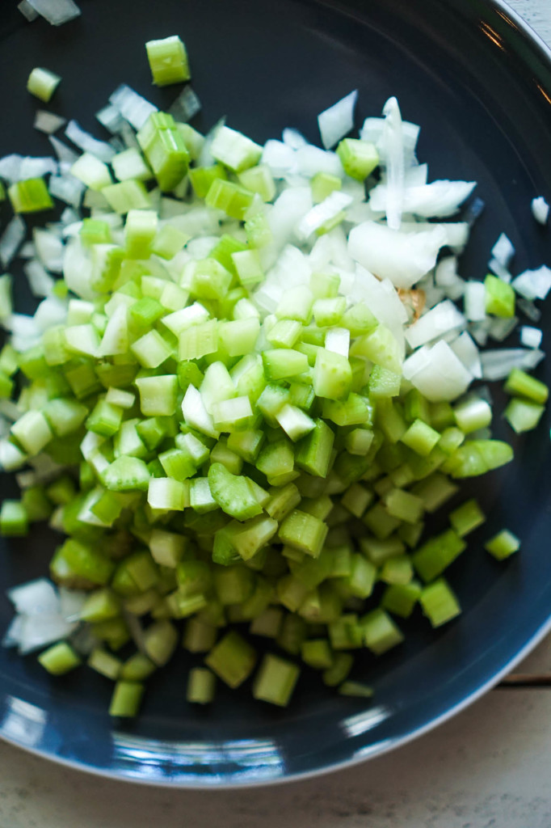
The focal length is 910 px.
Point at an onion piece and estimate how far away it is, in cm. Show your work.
Location: (395, 251)
Endpoints: (348, 245), (436, 256)
Size in the image = √((436 − 348)² + (256 − 245)²) = 89 px
Real size ≈ 2.1 cm
Depth = focal length × real size / size in the image = 910 × 2.1 / 89 = 21.5 cm
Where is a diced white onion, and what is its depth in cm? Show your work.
Location: (438, 373)
Endpoints: (406, 359), (468, 386)
Size in the image = √((468 − 406)² + (386 − 359)²) = 68 px
Real size ≈ 1.6 cm
Depth = focal length × real size / size in the image = 910 × 1.6 / 68 = 21.4 cm
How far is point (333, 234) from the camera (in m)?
0.23
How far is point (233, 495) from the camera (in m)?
0.20
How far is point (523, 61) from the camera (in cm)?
22.3
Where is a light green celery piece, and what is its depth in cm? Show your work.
Location: (164, 149)
Endpoints: (153, 111), (174, 187)
Size in the image = √((174 − 153)² + (187 − 111)²) = 79 px
Real size ≈ 1.9 cm
Depth = focal length × real size / size in the image = 910 × 1.9 / 79 = 21.9 cm
